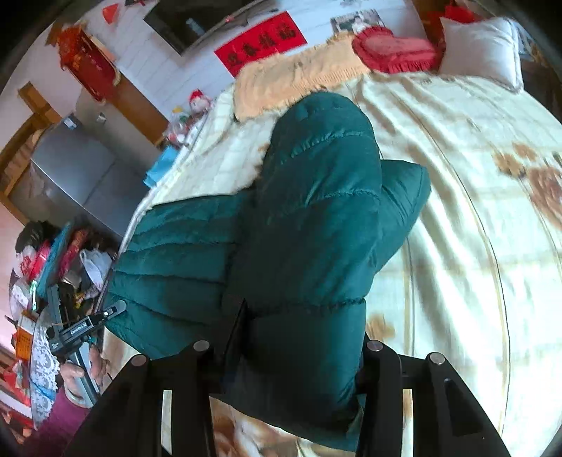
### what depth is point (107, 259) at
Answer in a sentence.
Point (107, 259) appears at a camera distance of 1322mm.

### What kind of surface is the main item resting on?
It is on a bed with a pale, patterned cover.

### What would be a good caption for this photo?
Two black grippers work on a dark green quilted garment in a cluttered bedroom.

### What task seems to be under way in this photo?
Folding or handling clothing

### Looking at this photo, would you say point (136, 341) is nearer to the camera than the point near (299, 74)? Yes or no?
yes

